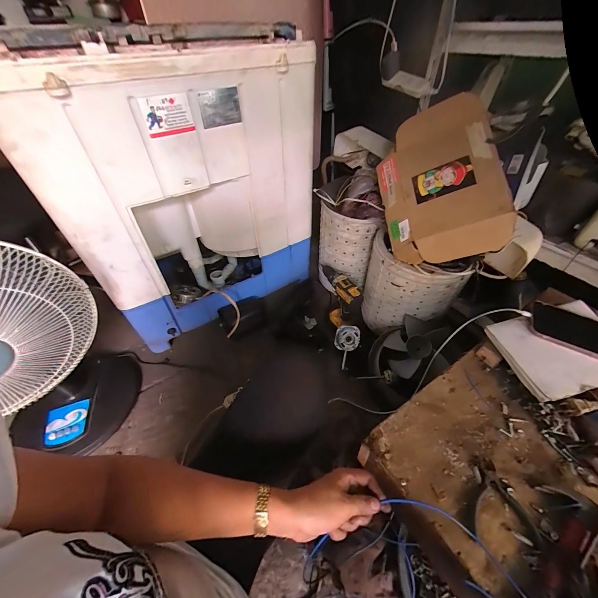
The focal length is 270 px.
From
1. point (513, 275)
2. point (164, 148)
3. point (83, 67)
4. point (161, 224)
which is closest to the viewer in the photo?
point (83, 67)

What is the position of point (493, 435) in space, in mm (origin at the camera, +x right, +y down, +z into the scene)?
(319, 225, 442)

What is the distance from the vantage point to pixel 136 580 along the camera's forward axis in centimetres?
19.5

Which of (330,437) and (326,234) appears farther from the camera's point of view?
(326,234)

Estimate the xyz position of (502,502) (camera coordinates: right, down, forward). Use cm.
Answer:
(28.8, 28.8, 38.1)

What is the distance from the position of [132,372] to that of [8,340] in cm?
44.7

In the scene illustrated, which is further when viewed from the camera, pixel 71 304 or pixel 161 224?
pixel 161 224

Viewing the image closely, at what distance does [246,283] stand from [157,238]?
0.323 m

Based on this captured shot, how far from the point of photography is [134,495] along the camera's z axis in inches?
11.52

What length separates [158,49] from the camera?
51.2 centimetres

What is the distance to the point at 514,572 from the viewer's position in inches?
13.08

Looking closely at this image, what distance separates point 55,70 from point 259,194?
46.7 centimetres

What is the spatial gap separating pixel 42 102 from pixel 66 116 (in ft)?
0.113

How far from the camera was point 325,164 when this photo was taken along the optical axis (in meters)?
0.982

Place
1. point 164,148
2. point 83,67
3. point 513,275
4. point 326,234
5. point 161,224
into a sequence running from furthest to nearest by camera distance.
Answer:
1. point 326,234
2. point 161,224
3. point 513,275
4. point 164,148
5. point 83,67

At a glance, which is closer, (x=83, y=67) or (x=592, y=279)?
(x=83, y=67)

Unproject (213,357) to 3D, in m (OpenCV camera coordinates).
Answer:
(-0.300, 0.206, 0.948)

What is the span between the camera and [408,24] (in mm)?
676

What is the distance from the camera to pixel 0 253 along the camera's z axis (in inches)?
18.50

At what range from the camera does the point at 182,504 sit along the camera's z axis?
0.304 m

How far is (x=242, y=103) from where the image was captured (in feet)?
2.050

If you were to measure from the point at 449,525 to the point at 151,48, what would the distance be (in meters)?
0.913

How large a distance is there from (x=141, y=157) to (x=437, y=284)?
2.481 feet
